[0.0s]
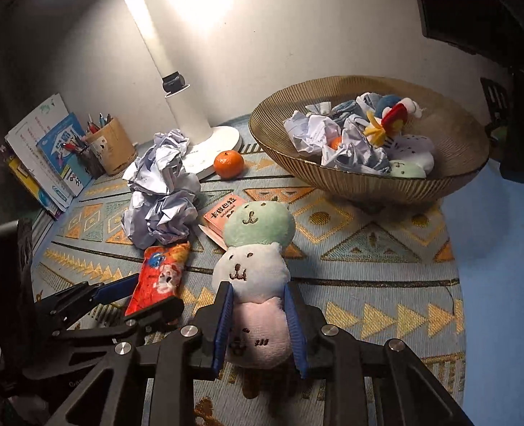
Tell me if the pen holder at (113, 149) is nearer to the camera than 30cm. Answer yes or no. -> no
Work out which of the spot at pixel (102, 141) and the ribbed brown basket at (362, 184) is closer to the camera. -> the ribbed brown basket at (362, 184)
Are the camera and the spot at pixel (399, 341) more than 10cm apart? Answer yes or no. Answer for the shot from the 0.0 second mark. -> no
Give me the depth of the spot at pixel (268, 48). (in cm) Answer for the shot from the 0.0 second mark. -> 28.2cm
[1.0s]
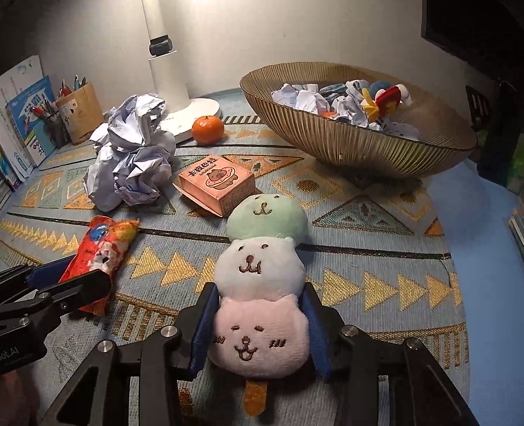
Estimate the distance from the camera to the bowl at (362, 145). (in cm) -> 12.8cm
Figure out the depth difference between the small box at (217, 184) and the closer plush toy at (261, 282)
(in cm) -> 6.9cm
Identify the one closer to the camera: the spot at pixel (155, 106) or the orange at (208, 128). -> the spot at pixel (155, 106)
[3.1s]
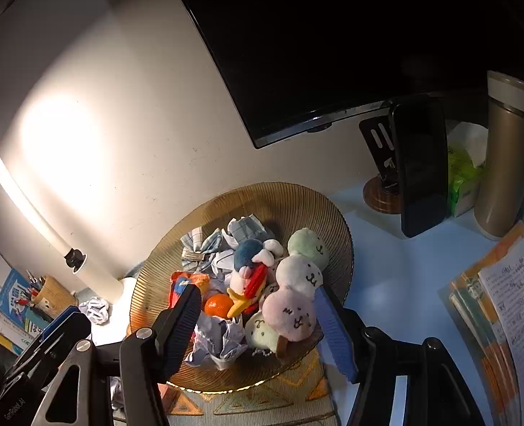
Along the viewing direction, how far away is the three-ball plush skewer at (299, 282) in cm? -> 17.8cm
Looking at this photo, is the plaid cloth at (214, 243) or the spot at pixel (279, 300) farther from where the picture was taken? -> the plaid cloth at (214, 243)
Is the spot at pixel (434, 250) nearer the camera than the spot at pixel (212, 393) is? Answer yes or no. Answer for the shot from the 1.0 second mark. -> no
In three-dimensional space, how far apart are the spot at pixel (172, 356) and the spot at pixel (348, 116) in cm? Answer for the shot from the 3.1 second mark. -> 21.1cm
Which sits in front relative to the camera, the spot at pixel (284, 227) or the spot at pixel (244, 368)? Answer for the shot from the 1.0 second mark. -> the spot at pixel (244, 368)
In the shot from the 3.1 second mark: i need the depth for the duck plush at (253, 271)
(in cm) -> 20.5cm
